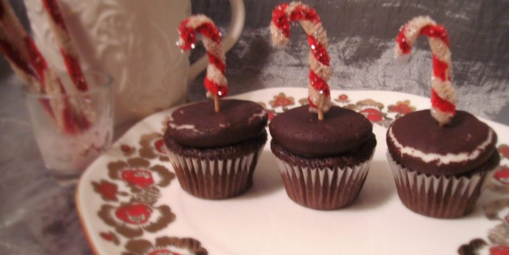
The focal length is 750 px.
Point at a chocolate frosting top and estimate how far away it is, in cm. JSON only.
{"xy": [440, 143], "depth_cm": 30.6}
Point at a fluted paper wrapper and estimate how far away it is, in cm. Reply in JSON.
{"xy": [436, 191], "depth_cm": 31.4}
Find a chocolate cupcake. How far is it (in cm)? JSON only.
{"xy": [438, 141], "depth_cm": 30.7}
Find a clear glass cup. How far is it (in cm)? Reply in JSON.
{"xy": [73, 125], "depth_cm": 35.8}
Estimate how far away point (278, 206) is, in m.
0.33
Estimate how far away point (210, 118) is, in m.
0.33
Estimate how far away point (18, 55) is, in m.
0.35
